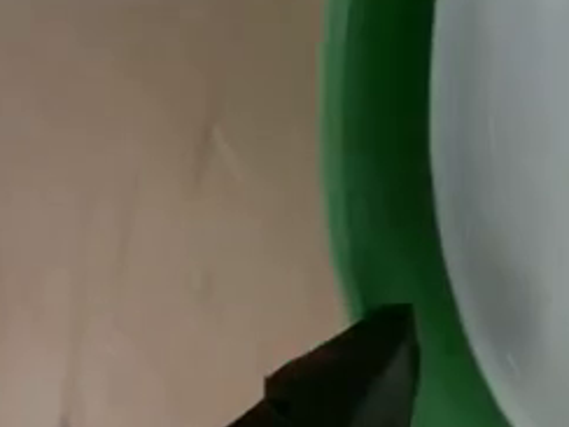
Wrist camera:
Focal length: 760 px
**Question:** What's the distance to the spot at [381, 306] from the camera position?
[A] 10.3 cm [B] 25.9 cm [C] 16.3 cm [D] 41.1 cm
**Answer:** A

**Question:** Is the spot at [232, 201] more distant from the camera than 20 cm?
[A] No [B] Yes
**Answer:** A

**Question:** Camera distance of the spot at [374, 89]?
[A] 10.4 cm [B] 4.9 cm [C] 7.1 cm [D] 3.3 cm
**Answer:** A

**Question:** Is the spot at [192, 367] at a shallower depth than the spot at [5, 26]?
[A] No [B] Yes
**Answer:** A

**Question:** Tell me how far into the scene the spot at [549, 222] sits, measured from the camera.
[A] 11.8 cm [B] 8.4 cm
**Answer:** A

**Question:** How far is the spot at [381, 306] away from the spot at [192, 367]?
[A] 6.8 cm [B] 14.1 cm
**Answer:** A

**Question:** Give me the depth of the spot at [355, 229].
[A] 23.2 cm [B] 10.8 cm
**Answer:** B

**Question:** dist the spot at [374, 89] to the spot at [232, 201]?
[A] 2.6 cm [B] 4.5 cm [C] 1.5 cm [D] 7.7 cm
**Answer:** B

